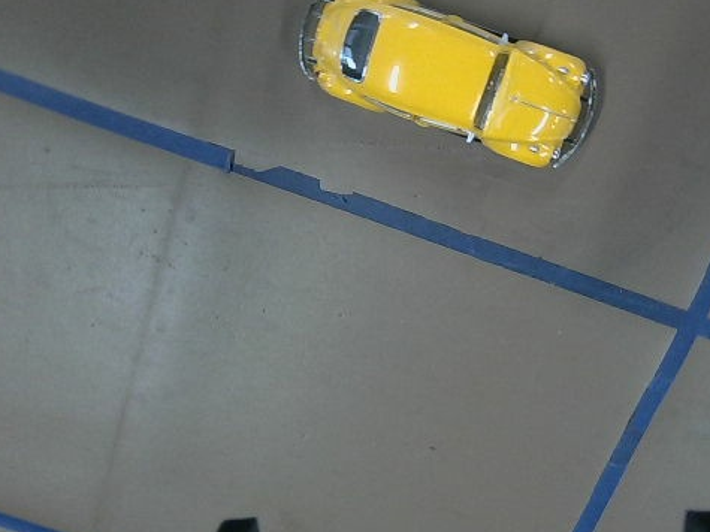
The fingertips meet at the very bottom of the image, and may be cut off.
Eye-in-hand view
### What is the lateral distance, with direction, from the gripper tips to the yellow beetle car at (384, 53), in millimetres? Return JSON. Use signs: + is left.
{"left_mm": 24}

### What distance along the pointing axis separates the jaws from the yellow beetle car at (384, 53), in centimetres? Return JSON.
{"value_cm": 12.6}

